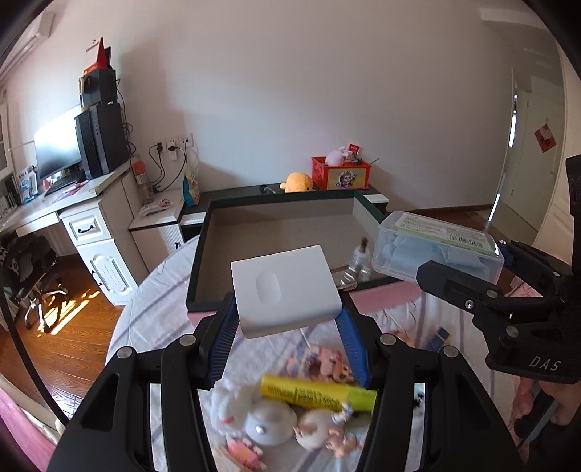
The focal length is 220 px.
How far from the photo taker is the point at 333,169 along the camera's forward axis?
124.0cm

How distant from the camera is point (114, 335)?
21.2cm

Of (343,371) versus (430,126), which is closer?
(343,371)

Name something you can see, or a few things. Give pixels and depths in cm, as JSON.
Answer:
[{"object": "white plug adapter", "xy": [285, 291], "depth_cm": 10.2}, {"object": "pink storage box", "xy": [280, 232], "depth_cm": 39.5}, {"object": "little bottle", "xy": [358, 261], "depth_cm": 26.1}]

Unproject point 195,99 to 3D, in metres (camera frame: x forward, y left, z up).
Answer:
(1.030, 0.513, 0.799)

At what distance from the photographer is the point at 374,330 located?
7.8 centimetres

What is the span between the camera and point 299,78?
108.6 centimetres

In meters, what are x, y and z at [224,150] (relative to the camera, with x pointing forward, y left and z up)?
(1.245, 0.365, 0.536)

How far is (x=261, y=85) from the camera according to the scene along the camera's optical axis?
3.521 ft

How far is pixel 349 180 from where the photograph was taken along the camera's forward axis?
129.8 centimetres

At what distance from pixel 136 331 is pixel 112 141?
1.131 metres

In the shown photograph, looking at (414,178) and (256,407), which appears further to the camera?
(414,178)

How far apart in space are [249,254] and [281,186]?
979mm

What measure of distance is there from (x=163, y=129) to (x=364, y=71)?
132.6 cm

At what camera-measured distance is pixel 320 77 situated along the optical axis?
43.18 inches

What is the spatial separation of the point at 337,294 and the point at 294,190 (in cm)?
112.3

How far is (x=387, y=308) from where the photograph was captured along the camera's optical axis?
25.6cm

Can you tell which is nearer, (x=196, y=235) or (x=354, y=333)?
(x=354, y=333)
